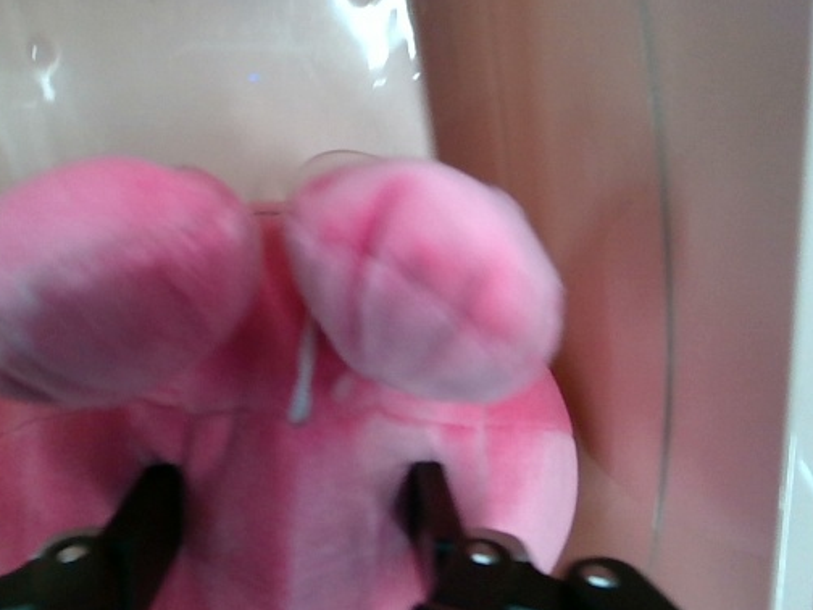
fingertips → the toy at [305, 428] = 1.0 in.
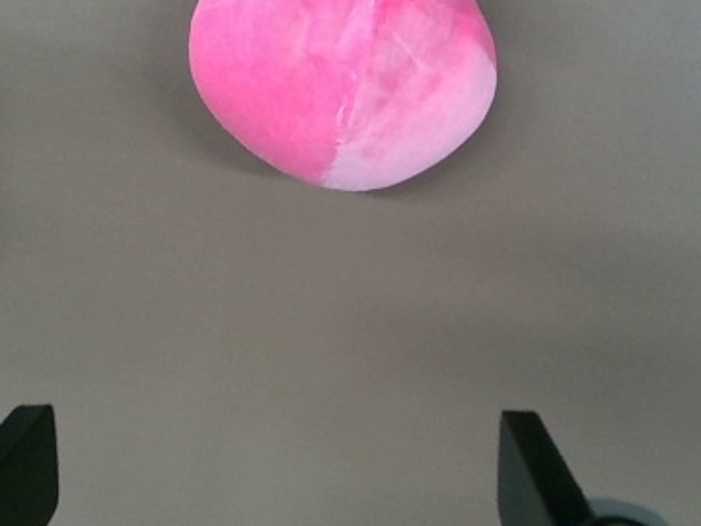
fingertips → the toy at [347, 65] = 10.2 in.
